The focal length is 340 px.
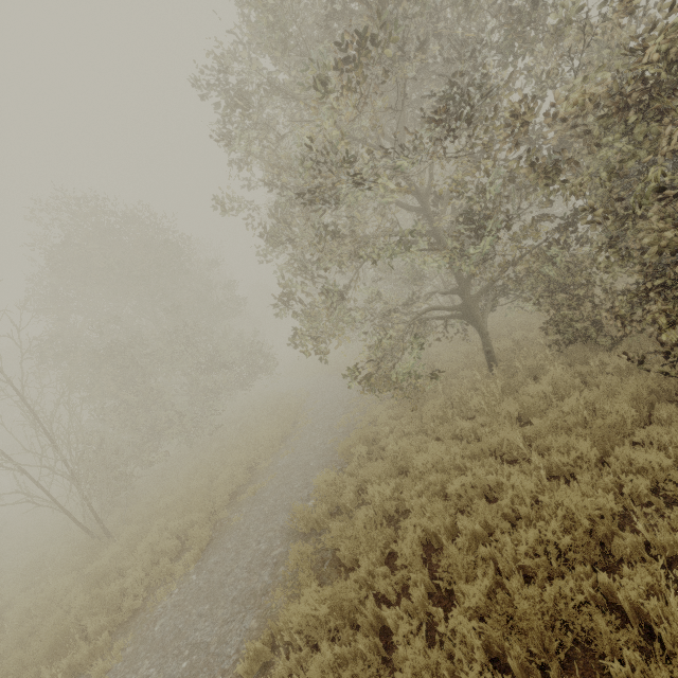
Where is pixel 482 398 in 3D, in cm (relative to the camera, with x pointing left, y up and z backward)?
(-325, -135, -766)

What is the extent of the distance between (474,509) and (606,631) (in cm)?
210

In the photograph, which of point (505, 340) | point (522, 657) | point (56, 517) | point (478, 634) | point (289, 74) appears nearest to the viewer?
point (522, 657)

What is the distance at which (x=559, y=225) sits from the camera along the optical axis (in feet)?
23.6

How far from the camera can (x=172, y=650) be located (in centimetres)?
566

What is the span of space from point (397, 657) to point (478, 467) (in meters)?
3.29

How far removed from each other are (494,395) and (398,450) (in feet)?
8.86

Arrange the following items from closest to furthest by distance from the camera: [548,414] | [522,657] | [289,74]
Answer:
[522,657] → [548,414] → [289,74]

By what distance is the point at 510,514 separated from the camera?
499cm

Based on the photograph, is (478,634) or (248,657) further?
(248,657)

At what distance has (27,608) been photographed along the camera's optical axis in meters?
8.34

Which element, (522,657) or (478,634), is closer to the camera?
(522,657)

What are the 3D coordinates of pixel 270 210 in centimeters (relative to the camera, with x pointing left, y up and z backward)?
(189, 357, -940)

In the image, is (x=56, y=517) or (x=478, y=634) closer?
(x=478, y=634)

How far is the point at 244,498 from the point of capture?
10.1m

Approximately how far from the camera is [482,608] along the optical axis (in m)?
3.95

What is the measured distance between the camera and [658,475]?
456 cm

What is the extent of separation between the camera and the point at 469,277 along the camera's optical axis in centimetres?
927

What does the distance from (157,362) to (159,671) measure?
42.0ft

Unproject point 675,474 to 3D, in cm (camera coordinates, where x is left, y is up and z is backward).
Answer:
(-397, -160, -400)

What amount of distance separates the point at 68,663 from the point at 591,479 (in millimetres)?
9572

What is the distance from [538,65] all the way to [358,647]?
10.8 metres

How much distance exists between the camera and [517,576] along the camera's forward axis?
3830 mm
